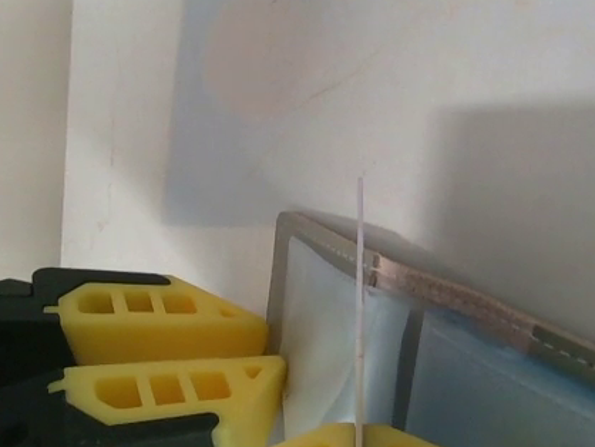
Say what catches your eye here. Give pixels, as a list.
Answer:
- thin pale credit card (359, 323)

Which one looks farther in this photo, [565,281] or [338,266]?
[338,266]

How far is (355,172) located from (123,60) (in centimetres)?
28.2

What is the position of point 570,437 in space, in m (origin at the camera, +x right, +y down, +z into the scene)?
(0.047, 0.037, 0.090)

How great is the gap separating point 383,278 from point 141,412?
0.216 feet

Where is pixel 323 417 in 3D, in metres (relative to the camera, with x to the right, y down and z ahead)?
(0.007, 0.051, 0.145)

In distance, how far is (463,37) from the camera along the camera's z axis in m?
0.117

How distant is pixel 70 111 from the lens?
56.9 cm

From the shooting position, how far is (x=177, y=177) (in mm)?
278

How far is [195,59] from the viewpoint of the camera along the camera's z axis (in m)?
0.260

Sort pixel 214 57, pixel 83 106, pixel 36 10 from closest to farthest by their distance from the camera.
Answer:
pixel 214 57
pixel 83 106
pixel 36 10

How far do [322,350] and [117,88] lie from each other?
0.301m

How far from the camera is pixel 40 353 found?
157 millimetres

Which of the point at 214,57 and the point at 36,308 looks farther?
the point at 214,57

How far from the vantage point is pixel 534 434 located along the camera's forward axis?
0.313ft

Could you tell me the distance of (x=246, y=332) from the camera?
180mm

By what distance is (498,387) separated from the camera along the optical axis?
102mm

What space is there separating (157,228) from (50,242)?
0.413 m
